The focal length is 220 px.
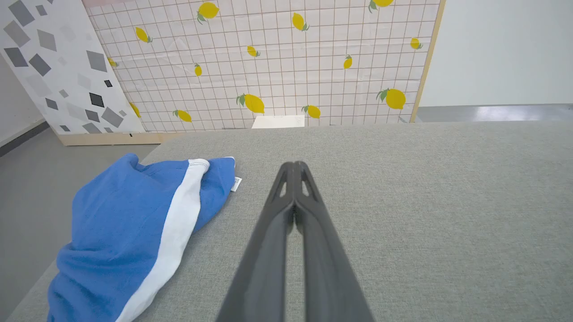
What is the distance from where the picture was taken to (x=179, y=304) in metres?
0.199

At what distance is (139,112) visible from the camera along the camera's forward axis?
100.8 cm

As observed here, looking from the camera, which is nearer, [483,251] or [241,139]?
[483,251]

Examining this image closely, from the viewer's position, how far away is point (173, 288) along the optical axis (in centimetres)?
21.0

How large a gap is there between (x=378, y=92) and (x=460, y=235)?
0.749 metres

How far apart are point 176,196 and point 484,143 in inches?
18.32

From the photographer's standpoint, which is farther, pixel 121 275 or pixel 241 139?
pixel 241 139

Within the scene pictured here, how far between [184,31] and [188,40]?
0.032 m

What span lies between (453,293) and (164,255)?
0.269 metres

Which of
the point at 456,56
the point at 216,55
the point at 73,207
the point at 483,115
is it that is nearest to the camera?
the point at 73,207

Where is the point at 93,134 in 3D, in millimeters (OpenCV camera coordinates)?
(-993, -93, 1107)

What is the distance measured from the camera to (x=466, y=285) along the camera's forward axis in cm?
18.7

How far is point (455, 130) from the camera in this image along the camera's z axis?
0.396m

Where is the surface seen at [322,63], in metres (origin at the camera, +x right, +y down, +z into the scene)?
(0.143, -0.336, 0.824)

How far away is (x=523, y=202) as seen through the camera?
0.246 metres

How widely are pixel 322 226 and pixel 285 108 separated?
900 millimetres

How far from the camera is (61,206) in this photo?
83.5 centimetres

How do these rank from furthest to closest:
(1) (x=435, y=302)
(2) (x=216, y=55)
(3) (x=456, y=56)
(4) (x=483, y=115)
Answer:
(4) (x=483, y=115) → (3) (x=456, y=56) → (2) (x=216, y=55) → (1) (x=435, y=302)

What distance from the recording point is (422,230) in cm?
23.2

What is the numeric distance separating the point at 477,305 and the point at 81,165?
1.458m

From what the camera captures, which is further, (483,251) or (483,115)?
(483,115)

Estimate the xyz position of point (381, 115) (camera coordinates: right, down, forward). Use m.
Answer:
(0.410, -0.158, 0.929)

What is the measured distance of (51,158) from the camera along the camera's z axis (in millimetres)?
1118
